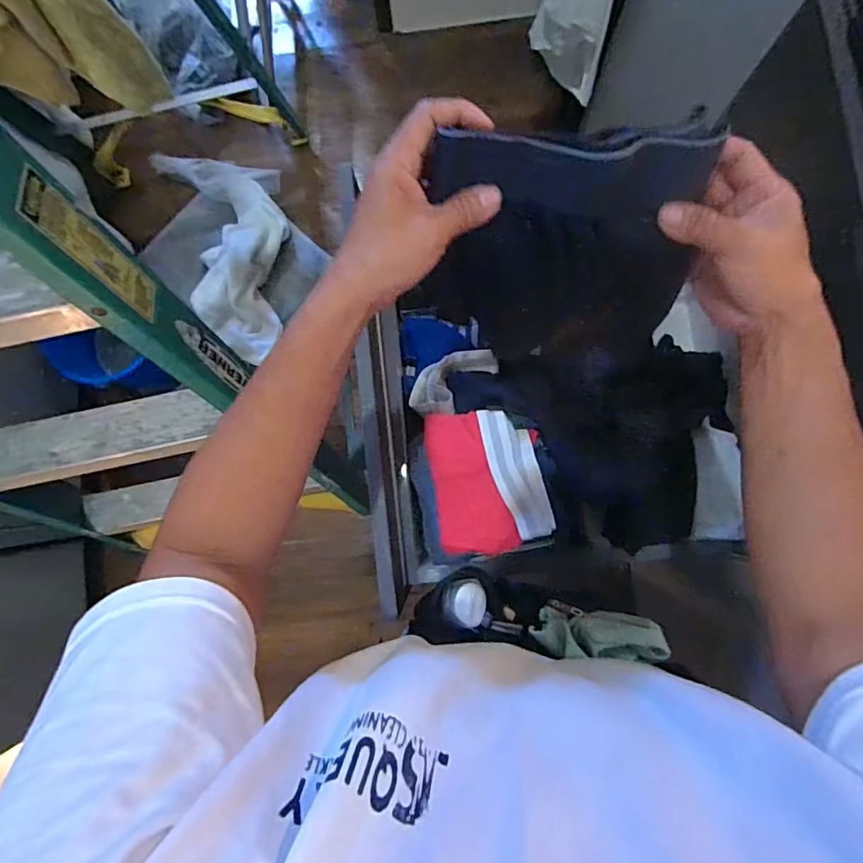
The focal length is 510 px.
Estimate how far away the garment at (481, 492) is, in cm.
65.0
